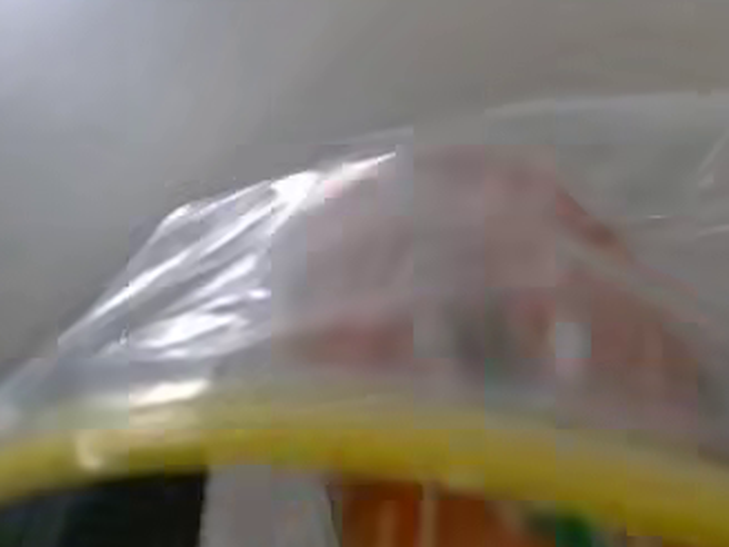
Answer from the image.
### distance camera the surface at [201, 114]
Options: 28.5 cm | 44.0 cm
28.5 cm

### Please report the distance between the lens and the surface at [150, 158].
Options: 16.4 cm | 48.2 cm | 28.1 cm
28.1 cm

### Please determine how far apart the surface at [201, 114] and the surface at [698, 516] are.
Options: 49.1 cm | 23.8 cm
23.8 cm

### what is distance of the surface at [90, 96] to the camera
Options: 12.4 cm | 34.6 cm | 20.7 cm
34.6 cm

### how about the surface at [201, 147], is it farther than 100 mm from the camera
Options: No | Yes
Yes

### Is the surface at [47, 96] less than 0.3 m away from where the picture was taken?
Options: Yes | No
No

